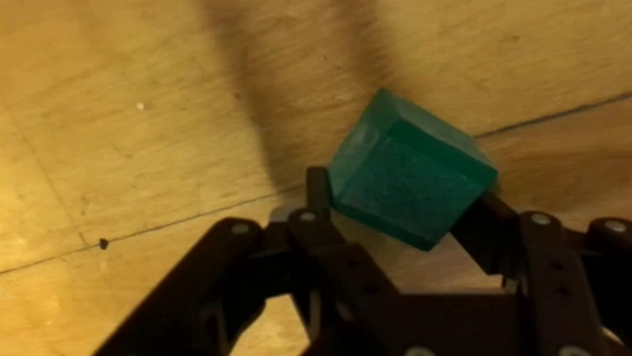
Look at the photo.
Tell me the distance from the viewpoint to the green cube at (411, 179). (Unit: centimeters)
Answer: 14 cm, roughly.
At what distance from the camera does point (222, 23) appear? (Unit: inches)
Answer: Estimated at 7 in.
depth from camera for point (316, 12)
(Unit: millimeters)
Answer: It's 161 mm away.
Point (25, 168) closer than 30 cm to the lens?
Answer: yes
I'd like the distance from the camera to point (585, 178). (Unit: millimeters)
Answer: Estimated at 160 mm.
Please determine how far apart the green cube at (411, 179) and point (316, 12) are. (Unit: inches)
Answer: It comes to 3 in.
